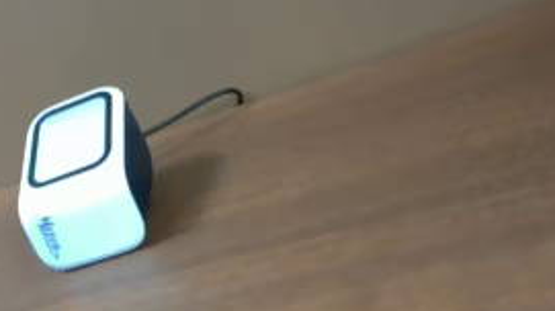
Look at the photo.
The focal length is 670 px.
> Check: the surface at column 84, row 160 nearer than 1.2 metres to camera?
Yes
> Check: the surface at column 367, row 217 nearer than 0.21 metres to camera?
No
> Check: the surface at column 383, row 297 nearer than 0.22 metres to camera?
No
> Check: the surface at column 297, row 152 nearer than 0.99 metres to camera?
Yes
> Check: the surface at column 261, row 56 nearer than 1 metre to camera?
Yes
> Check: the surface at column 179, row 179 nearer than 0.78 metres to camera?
Yes
